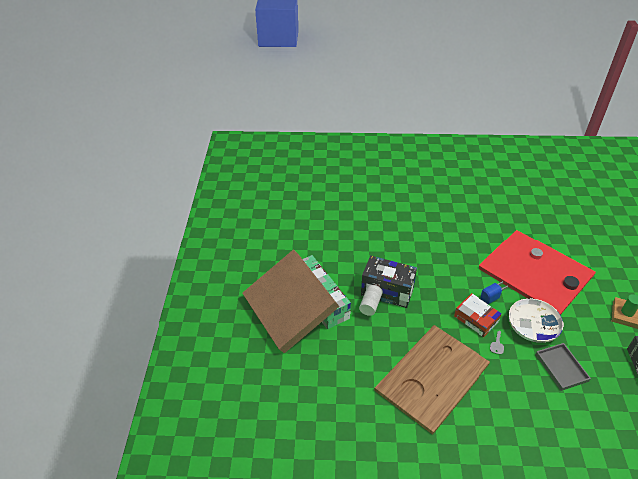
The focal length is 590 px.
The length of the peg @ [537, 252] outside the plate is 0.4 inches.
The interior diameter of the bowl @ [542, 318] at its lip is 3.6 inches.
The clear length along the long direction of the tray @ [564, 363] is 2.8 inches.
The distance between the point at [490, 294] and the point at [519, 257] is 5.7 inches.
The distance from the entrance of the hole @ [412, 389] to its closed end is 0.3 inches.
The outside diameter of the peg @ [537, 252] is 0.9 inches.
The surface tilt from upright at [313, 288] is 63 degrees.
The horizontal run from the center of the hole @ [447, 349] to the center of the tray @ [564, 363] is 7.8 inches.
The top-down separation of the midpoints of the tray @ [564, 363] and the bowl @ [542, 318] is 3.6 inches.
